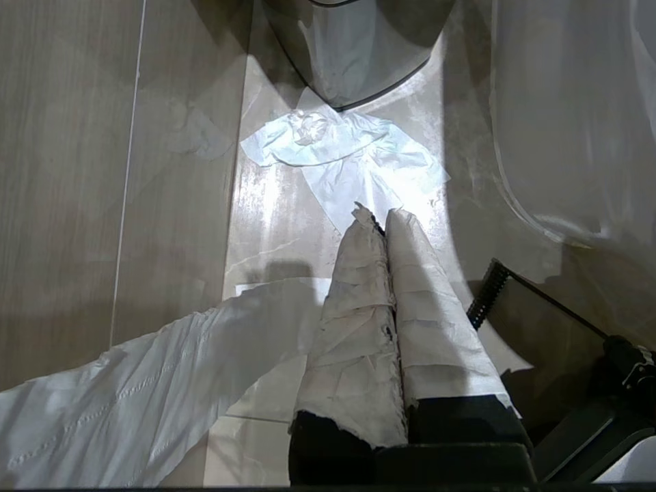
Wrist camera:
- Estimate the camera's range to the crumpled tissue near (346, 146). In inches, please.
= 23.9
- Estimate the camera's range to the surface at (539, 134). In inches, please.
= 20.2
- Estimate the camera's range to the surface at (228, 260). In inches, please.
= 24.4
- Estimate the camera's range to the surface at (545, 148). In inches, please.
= 19.8
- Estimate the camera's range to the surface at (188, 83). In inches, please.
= 16.8
